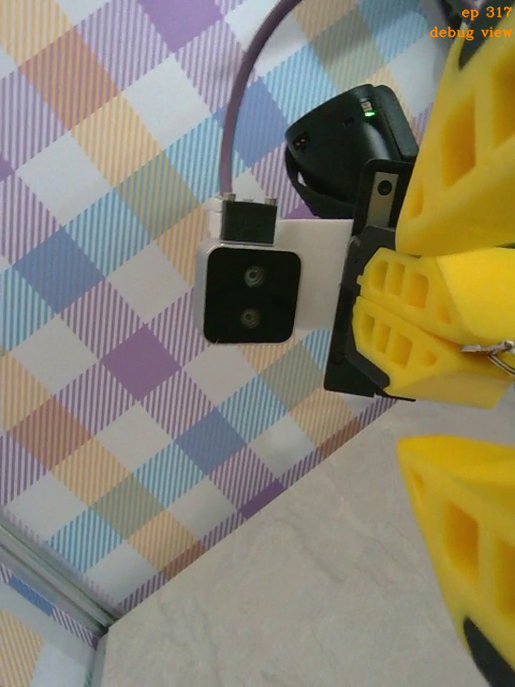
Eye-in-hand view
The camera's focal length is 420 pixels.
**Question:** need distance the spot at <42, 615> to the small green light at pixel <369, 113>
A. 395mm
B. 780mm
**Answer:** B

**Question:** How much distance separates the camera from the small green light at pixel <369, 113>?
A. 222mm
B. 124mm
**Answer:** A

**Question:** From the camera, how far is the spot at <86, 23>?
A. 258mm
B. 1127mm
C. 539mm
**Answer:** C

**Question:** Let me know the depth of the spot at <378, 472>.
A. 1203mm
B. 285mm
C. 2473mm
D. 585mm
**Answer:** D

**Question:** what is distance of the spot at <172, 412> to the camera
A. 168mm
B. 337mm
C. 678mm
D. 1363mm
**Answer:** C

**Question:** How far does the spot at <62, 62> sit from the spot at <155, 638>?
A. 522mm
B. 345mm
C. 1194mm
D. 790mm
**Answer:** D

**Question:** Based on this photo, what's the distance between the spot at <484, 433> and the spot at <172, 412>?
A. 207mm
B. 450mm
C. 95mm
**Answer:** B

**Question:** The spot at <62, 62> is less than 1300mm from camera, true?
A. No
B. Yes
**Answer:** B

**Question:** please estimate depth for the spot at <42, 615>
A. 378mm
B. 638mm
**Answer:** B

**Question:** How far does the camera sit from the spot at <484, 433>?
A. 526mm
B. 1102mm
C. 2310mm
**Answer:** A

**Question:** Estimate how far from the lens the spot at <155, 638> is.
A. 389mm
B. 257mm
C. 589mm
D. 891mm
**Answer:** C

